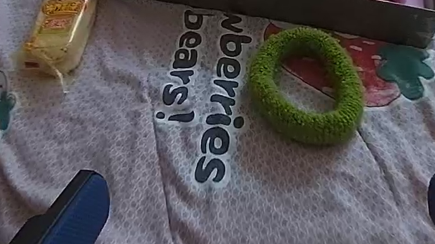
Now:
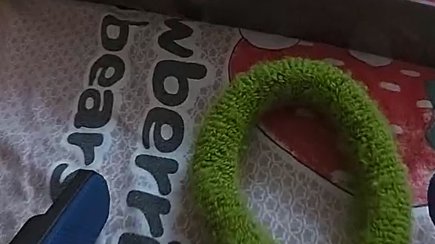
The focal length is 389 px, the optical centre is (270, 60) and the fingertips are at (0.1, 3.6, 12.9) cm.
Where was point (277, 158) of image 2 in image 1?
[292, 79]
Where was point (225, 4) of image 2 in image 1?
[259, 4]
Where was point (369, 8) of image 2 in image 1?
[346, 8]
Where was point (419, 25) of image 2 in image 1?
[372, 13]
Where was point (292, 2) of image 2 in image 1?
[300, 1]
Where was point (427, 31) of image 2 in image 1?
[380, 20]
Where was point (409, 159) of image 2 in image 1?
[366, 83]
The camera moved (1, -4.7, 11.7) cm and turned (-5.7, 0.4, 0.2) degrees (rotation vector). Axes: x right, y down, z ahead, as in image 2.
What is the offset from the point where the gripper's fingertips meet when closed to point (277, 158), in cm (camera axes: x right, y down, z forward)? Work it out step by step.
Match in image 1: (292, 79)
Lens distortion: small
Corrected for the turn = (292, 79) rotated by (5.7, -0.4, -0.2) degrees = (289, 40)
Disparity in y = 40 - 158 = -118 px
Pixels from centre = 40 - 60 = -20 px
Depth = (focal length · move down - pixels from centre · move ahead) / disparity = (389 · (-4.7) - (-20) · 11.7) / (-118) = (-1828.3 - (-234)) / (-118) = -1594.3 / (-118) = 13.5 cm
Right of the camera = (x - centre x) · depth / focal length = (277 - 270) · 13.5 / 389 = 0.2 cm
Down from the camera = (y - centre y) · depth / focal length = (158 - 60) · 13.5 / 389 = 3.4 cm
From the fingertips = (right, down, depth) - fingertips = (0.2, 3.4, 13.5) - (0.1, 3.6, 12.9) = (0.1, -0.2, 0.6) cm
If I closed now, would that point be between the fingertips? maybe
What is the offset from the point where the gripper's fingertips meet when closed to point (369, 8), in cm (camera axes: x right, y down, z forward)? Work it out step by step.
Match in image 1: (346, 8)
Lens distortion: too large to triangulate
Depth ≈ 14.2 cm
Right of the camera = (x - centre x) · depth / focal length = (369 - 270) · 14.2 / 389 = 3.6 cm
Down from the camera = (y - centre y) · depth / focal length = (8 - 60) · 14.2 / 389 = -1.9 cm
From the fingertips = (right, down, depth) - fingertips = (3.6, -1.9, 14.2) - (0.1, 3.6, 12.9) = (3.5, -5.5, 1.3) cm
If I closed now, would that point be between the fingertips? no
